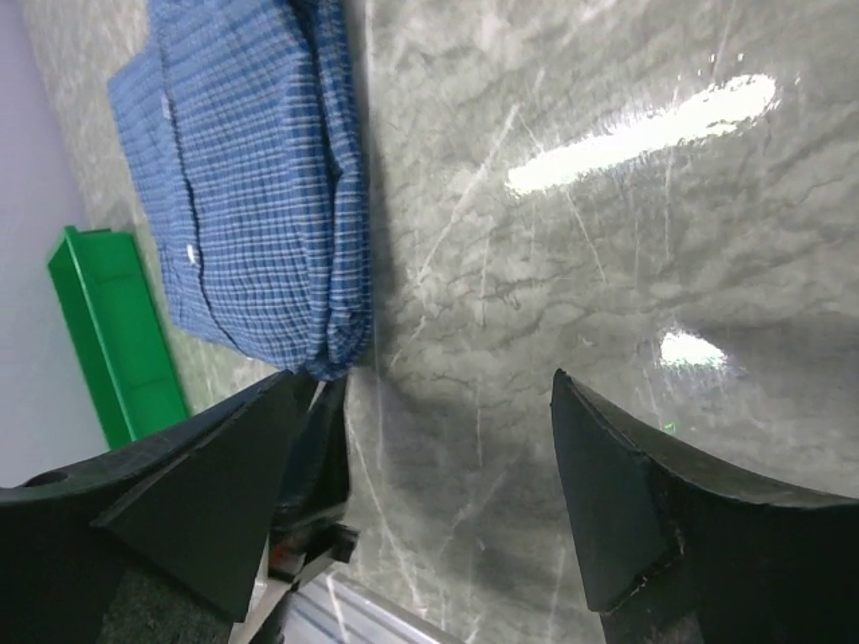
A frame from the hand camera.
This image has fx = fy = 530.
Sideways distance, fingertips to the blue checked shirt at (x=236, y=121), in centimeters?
left: 10.1 cm
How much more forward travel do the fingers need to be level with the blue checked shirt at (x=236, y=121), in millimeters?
168 mm
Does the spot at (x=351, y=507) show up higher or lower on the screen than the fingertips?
lower
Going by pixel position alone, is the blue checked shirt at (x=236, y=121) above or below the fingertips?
above
